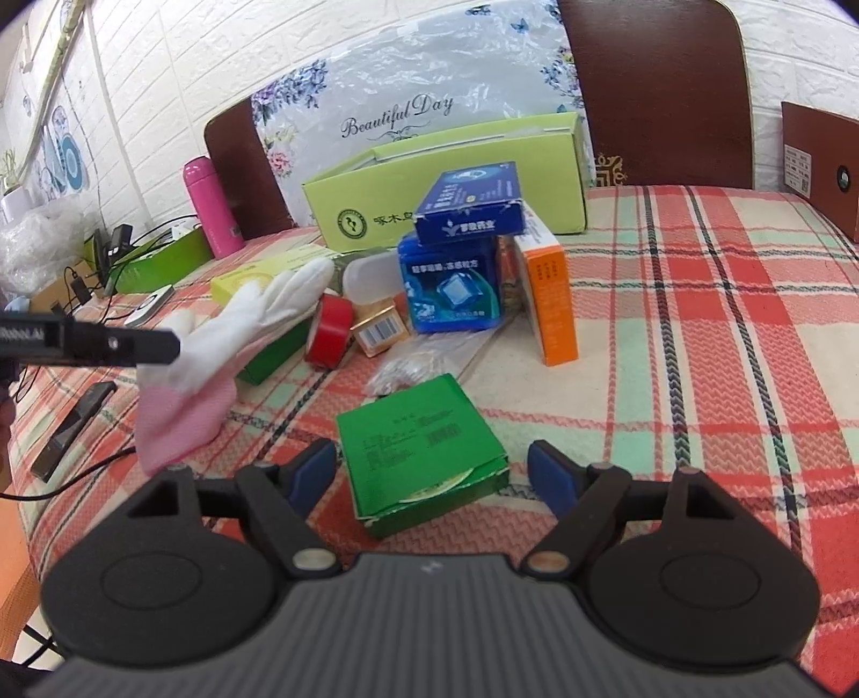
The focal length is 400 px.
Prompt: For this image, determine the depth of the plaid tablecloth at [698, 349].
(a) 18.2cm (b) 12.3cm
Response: (a)

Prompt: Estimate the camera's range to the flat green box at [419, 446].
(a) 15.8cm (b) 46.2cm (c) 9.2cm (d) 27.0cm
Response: (a)

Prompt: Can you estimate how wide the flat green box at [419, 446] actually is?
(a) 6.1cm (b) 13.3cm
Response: (a)

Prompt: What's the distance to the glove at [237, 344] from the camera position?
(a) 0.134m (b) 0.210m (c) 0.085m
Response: (b)

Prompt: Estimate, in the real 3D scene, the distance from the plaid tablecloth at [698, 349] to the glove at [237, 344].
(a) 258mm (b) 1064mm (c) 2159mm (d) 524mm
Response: (a)

